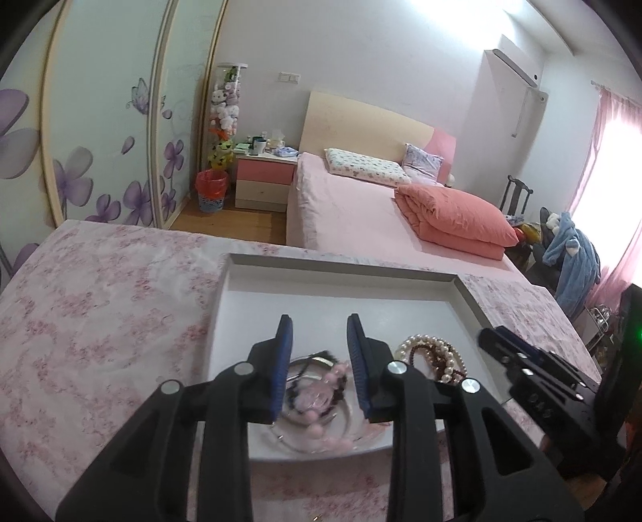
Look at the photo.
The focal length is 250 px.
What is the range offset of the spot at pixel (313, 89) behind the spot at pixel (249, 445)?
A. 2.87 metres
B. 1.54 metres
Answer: B.
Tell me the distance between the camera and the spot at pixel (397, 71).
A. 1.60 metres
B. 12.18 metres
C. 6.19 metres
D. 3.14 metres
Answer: A.
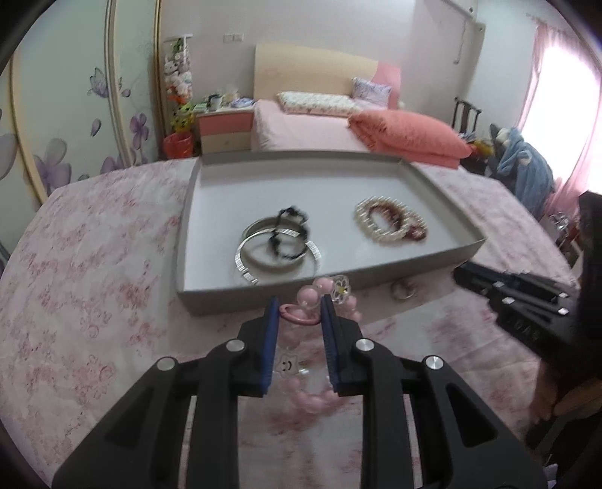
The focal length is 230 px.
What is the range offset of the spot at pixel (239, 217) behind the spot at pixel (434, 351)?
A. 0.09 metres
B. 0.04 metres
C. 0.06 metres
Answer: A.
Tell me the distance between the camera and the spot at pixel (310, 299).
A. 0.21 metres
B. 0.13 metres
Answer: B.
